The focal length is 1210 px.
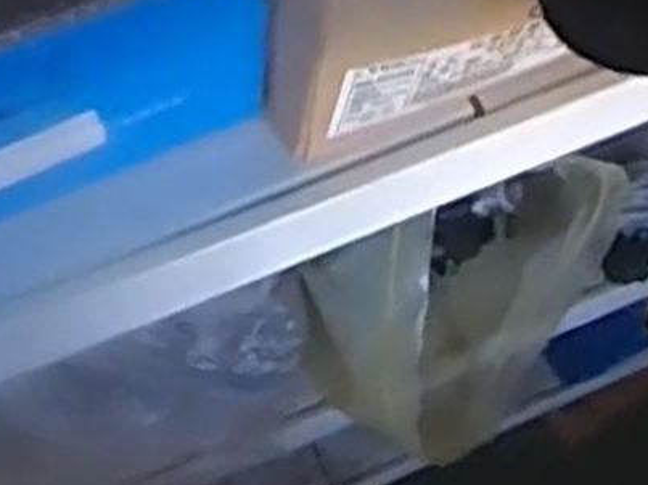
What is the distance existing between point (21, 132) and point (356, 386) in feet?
1.080

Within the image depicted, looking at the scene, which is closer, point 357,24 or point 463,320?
point 357,24

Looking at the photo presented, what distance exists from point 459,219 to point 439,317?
0.106 m

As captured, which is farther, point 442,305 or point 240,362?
point 442,305

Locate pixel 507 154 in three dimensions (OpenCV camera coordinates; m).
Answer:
(0.073, -0.035, 0.494)

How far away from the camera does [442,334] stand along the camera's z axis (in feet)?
2.686

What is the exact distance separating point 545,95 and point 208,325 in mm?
273

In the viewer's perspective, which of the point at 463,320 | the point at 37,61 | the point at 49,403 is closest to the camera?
the point at 37,61

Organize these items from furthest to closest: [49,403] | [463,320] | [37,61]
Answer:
[463,320] → [49,403] → [37,61]

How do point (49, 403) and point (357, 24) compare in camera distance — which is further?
point (49, 403)

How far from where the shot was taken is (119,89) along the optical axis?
39.3 centimetres

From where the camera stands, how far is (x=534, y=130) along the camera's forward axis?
1.594 ft

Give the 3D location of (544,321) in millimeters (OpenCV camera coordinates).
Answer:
(137, 50, 765)

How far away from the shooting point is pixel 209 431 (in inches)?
29.24

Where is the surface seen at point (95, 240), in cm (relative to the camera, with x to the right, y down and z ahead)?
(-8.6, -0.1, 45.1)

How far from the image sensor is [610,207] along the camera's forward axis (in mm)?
740

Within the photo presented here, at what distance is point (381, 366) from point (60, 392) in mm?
183

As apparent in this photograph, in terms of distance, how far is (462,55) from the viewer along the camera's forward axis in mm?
418

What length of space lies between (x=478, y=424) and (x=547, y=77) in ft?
1.202

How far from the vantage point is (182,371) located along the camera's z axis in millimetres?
695

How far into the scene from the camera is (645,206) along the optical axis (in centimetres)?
75.2

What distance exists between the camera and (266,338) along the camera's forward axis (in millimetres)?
688

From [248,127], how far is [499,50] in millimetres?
93
